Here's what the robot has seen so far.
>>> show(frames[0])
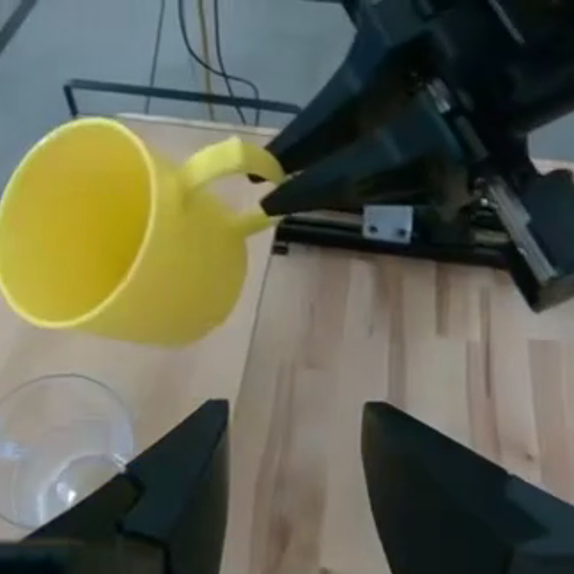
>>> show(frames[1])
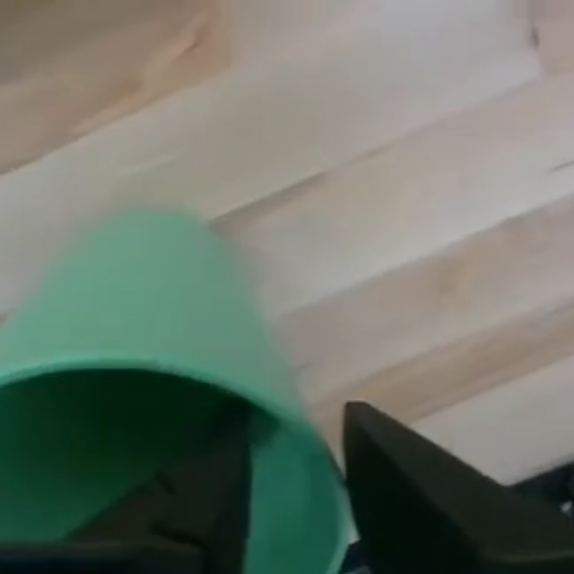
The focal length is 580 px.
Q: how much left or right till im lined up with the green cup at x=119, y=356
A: 3.0 cm to the left, roughly.
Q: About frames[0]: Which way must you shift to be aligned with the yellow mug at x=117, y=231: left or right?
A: Looks like left.
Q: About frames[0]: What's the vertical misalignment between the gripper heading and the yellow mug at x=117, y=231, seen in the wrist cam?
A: Jog 0.6 cm up.
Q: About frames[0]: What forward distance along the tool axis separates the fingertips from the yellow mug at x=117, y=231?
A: Something like 16.5 cm.
